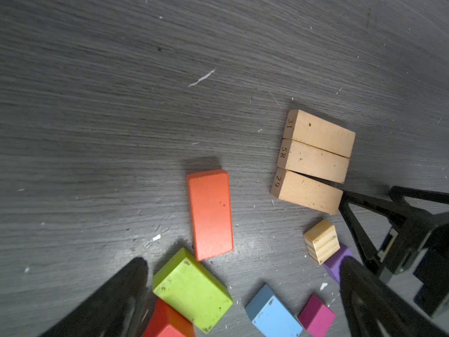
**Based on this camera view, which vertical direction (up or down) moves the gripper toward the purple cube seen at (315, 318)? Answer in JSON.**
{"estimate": "down"}

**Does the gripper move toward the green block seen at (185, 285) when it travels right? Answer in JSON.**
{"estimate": false}

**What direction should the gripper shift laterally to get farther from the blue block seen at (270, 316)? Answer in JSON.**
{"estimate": "left"}

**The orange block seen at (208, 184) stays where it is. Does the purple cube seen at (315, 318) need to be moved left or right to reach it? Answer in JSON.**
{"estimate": "left"}

